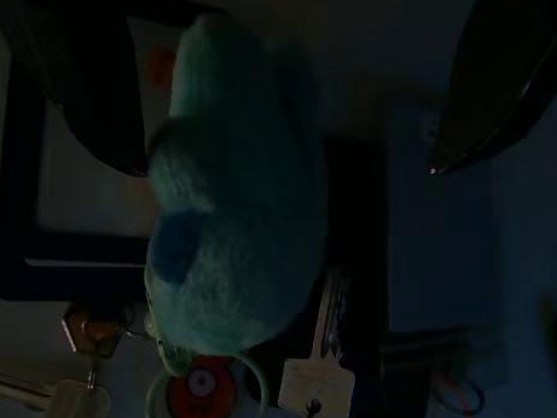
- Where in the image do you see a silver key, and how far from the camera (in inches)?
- (314, 375), 6.3 inches
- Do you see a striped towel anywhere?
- No
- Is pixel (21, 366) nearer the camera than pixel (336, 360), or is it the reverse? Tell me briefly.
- Pixel (21, 366).
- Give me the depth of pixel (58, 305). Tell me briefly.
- Somewhere near 5.6 inches.
